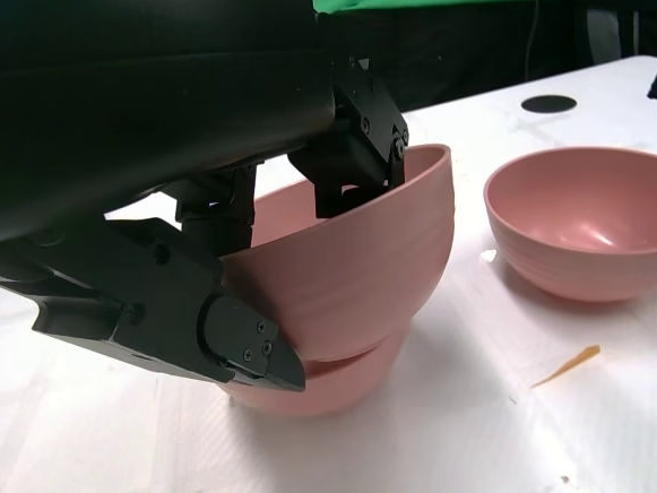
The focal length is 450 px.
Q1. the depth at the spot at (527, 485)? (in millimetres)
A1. 186 mm

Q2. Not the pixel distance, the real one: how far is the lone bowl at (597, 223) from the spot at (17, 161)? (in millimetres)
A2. 322 mm

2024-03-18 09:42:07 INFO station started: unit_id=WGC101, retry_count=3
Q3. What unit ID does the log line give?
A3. The unit ID in the log line is WGC101.

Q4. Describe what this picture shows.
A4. A black robot gripper holds a tilted pink bowl over another pink bowl on a white table, with a third pink bowl standing off to the right.

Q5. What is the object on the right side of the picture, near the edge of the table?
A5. A pink bowl

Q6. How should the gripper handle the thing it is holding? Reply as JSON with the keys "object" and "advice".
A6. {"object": "pink bowl", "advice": "Keep a firm but gentle grip on the rim and lower it slowly so it settles level before letting go."}

